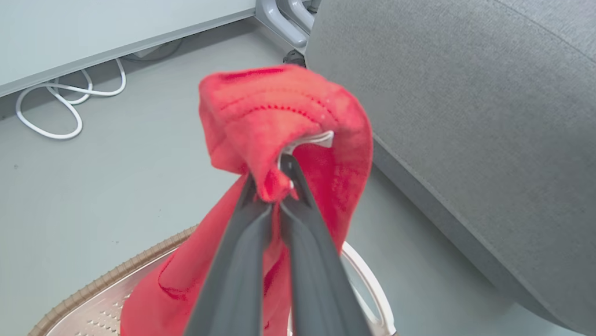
does the spot at pixel 550,73 exceed 13 cm in distance from the camera
Return JSON. -> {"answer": true}
In this picture, how far from the camera is the spot at pixel 128,220, in cm? Return JSON. -> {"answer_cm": 41.8}
The spot at pixel 547,61 — depth, in cm? Return JSON. -> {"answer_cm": 24.9}
What's the length of the vector from the spot at pixel 128,220 to the spot at pixel 26,304, in cm? Return JSON. -> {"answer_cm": 15.4}
Next: depth of the spot at pixel 131,42 minus depth of the spot at pixel 481,209. Give it in cm. Return JSON. -> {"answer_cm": 13.8}
How much is the distance from the spot at pixel 131,42 to the spot at pixel 263,143, in cm? Return JSON. -> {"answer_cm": 55.9}
